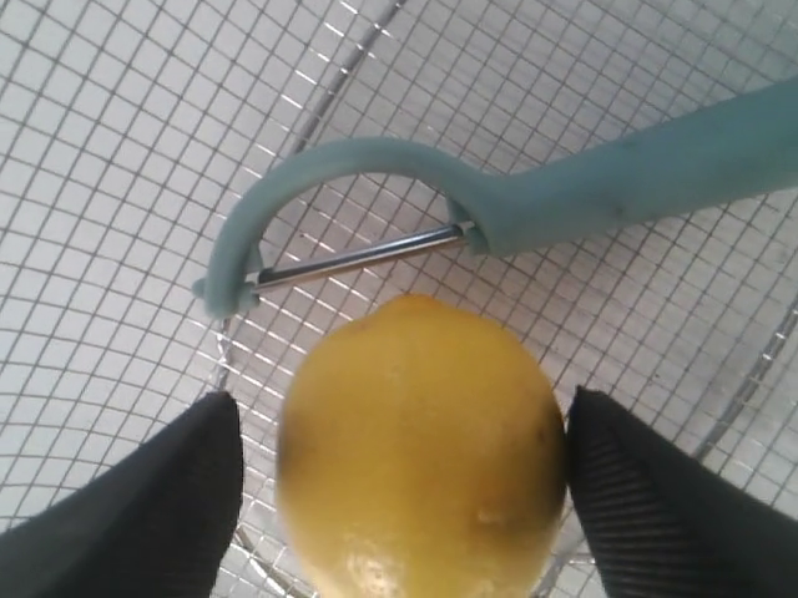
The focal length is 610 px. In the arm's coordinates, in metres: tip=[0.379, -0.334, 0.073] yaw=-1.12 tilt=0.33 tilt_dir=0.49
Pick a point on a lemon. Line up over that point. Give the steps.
Lemon: pixel (423, 449)
Spot straight below the gripper: (405, 434)
Error right in the image ≈ 0.003 m
Error up in the image ≈ 0.003 m
Image right, in the arm's axes = (cos(yaw), sin(yaw)) = (cos(-1.12), sin(-1.12)) = (0.436, -0.900)
Image up, in the arm's axes = (-sin(yaw), cos(yaw)) = (0.900, 0.436)
Move = error right · image right + error up · image up = 0.003 · (0.436, -0.900) + 0.003 · (0.900, 0.436) = (0.004, -0.001) m
Goal = tip + move = (0.379, -0.334) + (0.004, -0.001) = (0.383, -0.335) m
Distance to move = √(0.004² + (-0.001)²) = 0.004 m
Lined up before the move (within 0.02 m)? 0.004 < 0.02, so yes
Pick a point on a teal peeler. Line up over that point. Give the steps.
Teal peeler: pixel (600, 187)
Spot straight below the gripper: (405, 434)
Error right in the image ≈ 0.041 m
Error up in the image ≈ 0.049 m
Image right, in the arm's axes = (cos(yaw), sin(yaw)) = (cos(-1.12), sin(-1.12)) = (0.436, -0.900)
Image up, in the arm's axes = (-sin(yaw), cos(yaw)) = (0.900, 0.436)
Move = error right · image right + error up · image up = 0.041 · (0.436, -0.900) + 0.049 · (0.900, 0.436) = (0.062, -0.016) m
Goal = tip + move = (0.379, -0.334) + (0.062, -0.016) = (0.441, -0.350) m
Distance to move = √(0.062² + (-0.016)²) = 0.064 m
Lined up before the move (within 0.02 m)? 0.064 ≥ 0.02, so no
